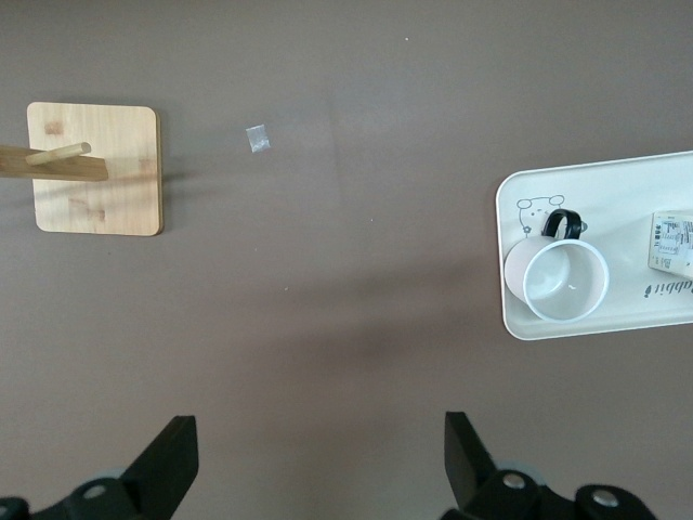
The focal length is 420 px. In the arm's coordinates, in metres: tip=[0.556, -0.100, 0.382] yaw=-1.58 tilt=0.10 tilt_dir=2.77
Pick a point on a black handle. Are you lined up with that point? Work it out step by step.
Black handle: pixel (574, 228)
Going straight down, the gripper lands at: (352, 258)
Gap right in the image: about 0.248 m
Gap up in the image: about 0.041 m
Image right, in the arm's axes = (cos(yaw), sin(yaw)) = (cos(-1.58), sin(-1.58)) = (-0.009, -1.000)
Image up, in the arm's axes = (-sin(yaw), cos(yaw)) = (1.000, -0.009)
Move = gap right * image right + gap up * image up = 0.248 * (-0.009, -1.000) + 0.041 * (1.000, -0.009) = (0.039, -0.248) m
Target = tip + move = (0.556, -0.100) + (0.039, -0.248) = (0.595, -0.348) m
Distance to move = sqrt(0.039^2 + (-0.248)^2) = 0.251 m
Lined up (within 0.02 m)? 0.251 >= 0.02, so no
